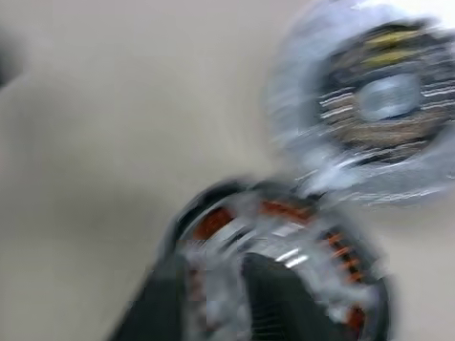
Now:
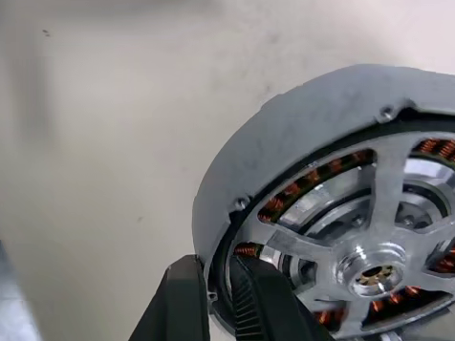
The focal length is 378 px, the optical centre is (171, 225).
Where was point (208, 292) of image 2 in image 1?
on the gripper
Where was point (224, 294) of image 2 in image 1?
on the gripper
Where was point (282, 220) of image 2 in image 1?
moved
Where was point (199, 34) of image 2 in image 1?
[100, 246]
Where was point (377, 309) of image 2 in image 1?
on the gripper
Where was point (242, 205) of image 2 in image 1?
moved
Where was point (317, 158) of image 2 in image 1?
on the gripper
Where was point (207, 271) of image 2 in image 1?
on the gripper
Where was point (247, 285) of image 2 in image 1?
on the gripper
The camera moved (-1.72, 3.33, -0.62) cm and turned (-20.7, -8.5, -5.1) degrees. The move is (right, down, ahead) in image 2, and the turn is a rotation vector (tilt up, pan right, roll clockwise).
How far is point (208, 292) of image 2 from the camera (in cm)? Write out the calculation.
In image 1: it moves with the camera, so can't triangulate
Estimated depth ≈ 9.1 cm
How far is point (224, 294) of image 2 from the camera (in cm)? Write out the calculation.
In image 1: it moves with the camera, so can't triangulate
Estimated depth ≈ 9.4 cm
